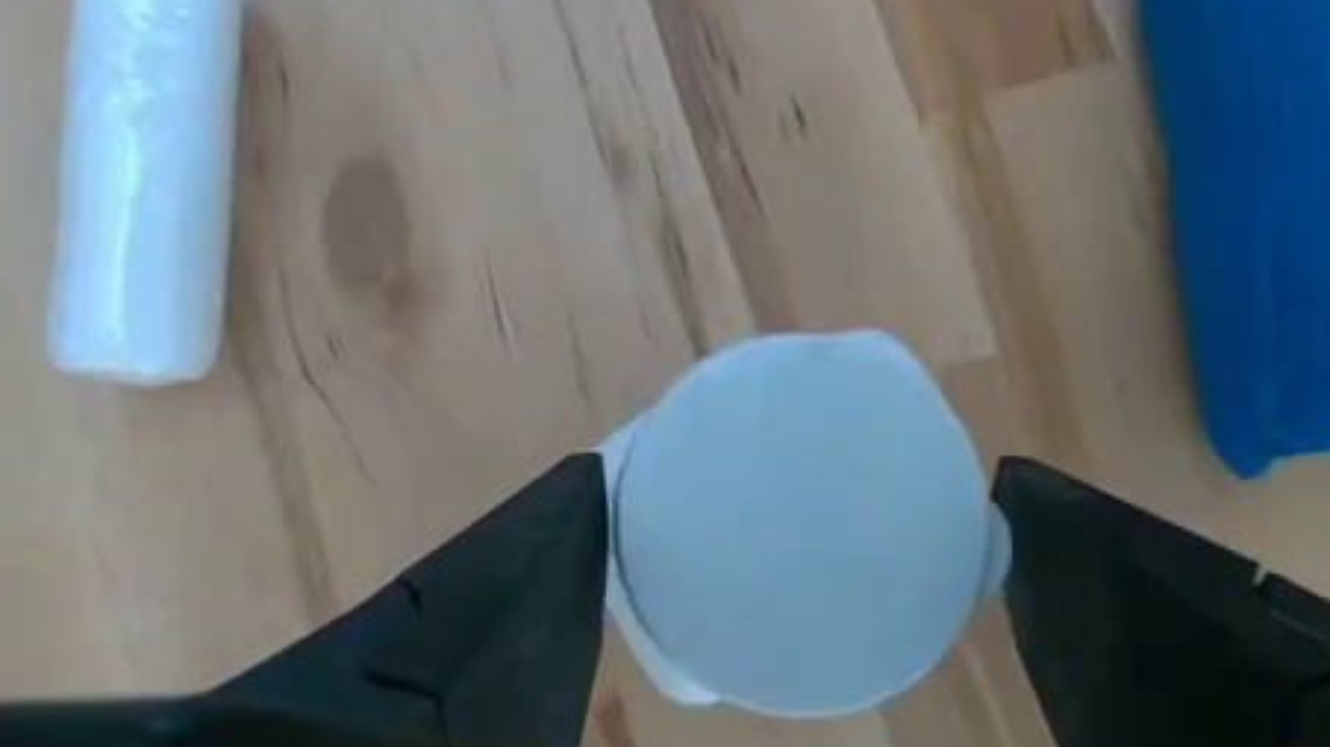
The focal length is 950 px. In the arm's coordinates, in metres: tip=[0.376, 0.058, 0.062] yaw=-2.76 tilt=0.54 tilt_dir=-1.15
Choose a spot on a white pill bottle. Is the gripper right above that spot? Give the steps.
White pill bottle: at (792, 519)
Spot straight below the gripper: (808, 494)
Gap right in the picture ≈ -0.002 m
Gap up in the picture ≈ -0.003 m
Picture right, in the arm's axes = (cos(yaw), sin(yaw)) = (cos(-2.76), sin(-2.76)) = (-0.928, -0.372)
Picture up, in the arm's axes = (-sin(yaw), cos(yaw)) = (0.372, -0.928)
Move = gap right × picture right + gap up × picture up = -0.002 × (-0.928, -0.372) + (-0.003) × (0.372, -0.928) = (0.001, 0.004) m
Goal = tip + move = (0.376, 0.058) + (0.001, 0.004) = (0.377, 0.062) m
Length of the move = √(0.001² + 0.004²) = 0.004 m
Lined up (within 0.02 m)? 0.004 < 0.02, so yes
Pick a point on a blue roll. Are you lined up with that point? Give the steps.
Blue roll: at (1281, 169)
Spot straight below the gripper: (808, 494)
Gap right in the picture ≈ 0.087 m
Gap up in the picture ≈ 0.057 m
Picture right, in the arm's axes = (cos(yaw), sin(yaw)) = (cos(-2.76), sin(-2.76)) = (-0.928, -0.372)
Picture up, in the arm's axes = (-sin(yaw), cos(yaw)) = (0.372, -0.928)
Move = gap right × picture right + gap up × picture up = 0.087 × (-0.928, -0.372) + 0.057 × (0.372, -0.928) = (-0.060, -0.085) m
Goal = tip + move = (0.376, 0.058) + (-0.060, -0.085) = (0.316, -0.027) m
Length of the move = √((-0.060)² + (-0.085)²) = 0.104 m
Lined up (within 0.02 m)? 0.104 ≥ 0.02, so no
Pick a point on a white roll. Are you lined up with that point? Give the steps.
White roll: at (151, 148)
Spot straight below the gripper: (808, 494)
Gap right in the picture ≈ -0.108 m
Gap up in the picture ≈ 0.057 m
Picture right, in the arm's axes = (cos(yaw), sin(yaw)) = (cos(-2.76), sin(-2.76)) = (-0.928, -0.372)
Picture up, in the arm's axes = (-sin(yaw), cos(yaw)) = (0.372, -0.928)
Move = gap right × picture right + gap up × picture up = -0.108 × (-0.928, -0.372) + 0.057 × (0.372, -0.928) = (0.121, -0.013) m
Goal = tip + move = (0.376, 0.058) + (0.121, -0.013) = (0.497, 0.045) m
Length of the move = √(0.121² + (-0.013)²) = 0.122 m
Lined up (within 0.02 m)? 0.122 ≥ 0.02, so no
